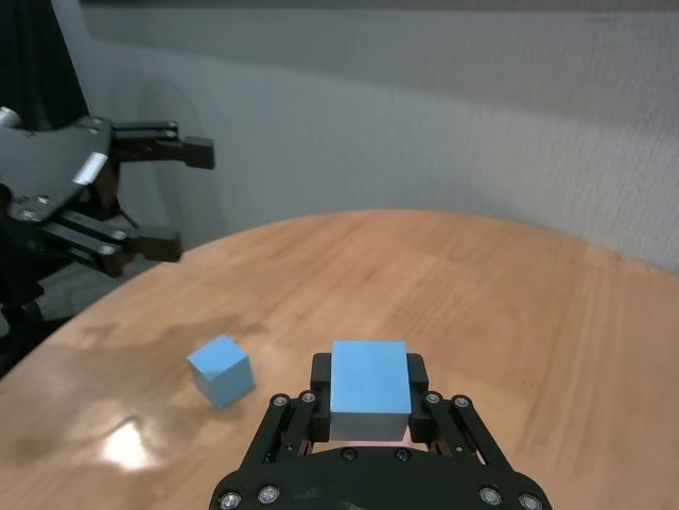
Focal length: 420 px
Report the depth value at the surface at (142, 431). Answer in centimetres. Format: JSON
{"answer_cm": 26.7}
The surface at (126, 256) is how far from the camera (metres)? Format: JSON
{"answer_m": 0.206}
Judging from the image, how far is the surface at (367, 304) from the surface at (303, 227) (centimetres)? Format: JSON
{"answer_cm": 15.7}
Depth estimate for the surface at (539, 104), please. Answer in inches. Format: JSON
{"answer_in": 16.7}
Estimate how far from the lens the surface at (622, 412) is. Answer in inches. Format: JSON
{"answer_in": 10.4}
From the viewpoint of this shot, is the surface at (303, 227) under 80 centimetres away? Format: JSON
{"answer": true}
